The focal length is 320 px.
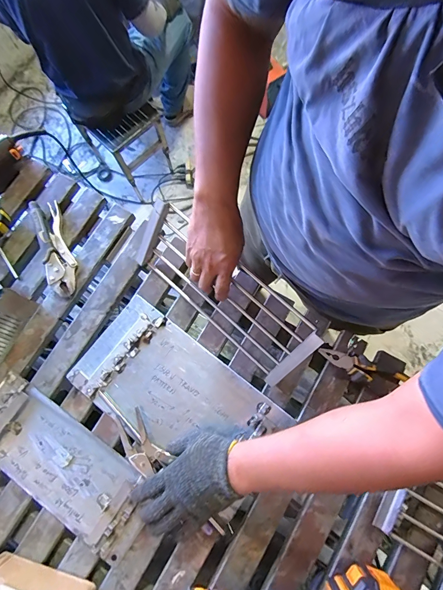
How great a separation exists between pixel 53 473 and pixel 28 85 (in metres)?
2.09

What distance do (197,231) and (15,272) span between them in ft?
1.39

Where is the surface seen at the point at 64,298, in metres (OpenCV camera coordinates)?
(-0.308, 0.006, 0.631)

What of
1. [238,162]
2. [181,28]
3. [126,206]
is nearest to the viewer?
[238,162]

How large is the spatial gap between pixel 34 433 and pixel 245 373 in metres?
0.40

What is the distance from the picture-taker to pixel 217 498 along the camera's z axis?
0.46 meters

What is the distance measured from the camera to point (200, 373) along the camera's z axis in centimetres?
59.2

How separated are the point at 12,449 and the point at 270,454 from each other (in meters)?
0.47

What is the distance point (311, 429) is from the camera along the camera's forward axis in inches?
15.99

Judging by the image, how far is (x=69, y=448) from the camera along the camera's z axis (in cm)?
56.6

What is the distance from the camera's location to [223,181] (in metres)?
0.46

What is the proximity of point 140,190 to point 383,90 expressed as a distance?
5.115ft

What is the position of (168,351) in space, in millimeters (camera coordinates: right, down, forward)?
(-99, 106, 601)

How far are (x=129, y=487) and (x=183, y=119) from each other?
5.540 feet

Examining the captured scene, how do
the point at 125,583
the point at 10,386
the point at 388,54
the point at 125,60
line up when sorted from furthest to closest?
the point at 125,60 > the point at 10,386 > the point at 125,583 > the point at 388,54

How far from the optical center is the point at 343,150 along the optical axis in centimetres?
27.7

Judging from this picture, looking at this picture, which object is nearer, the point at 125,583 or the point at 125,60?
the point at 125,583

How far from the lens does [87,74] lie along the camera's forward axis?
1050 millimetres

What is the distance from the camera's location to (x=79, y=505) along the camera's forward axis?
0.54 metres

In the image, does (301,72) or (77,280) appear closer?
(301,72)

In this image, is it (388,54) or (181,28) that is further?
(181,28)

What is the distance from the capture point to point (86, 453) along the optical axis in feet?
1.85

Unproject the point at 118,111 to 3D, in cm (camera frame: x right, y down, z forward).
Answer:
(-38.6, -68.7, 119.9)
